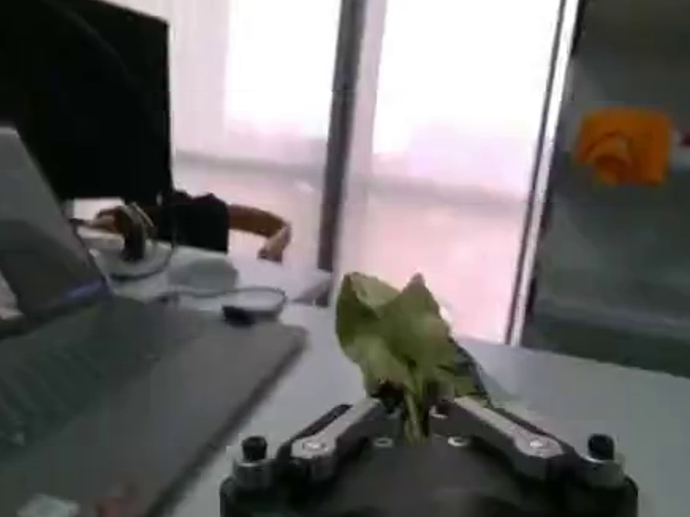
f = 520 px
depth to the spot at pixel (x=209, y=174) ... 7 ft
camera range to the spot at pixel (x=549, y=361) ... 2 ft
the spot at pixel (x=108, y=293) range from camera ... 2 ft
the spot at pixel (x=572, y=309) vs the spot at pixel (x=667, y=275) nearer ... The spot at pixel (x=572, y=309)
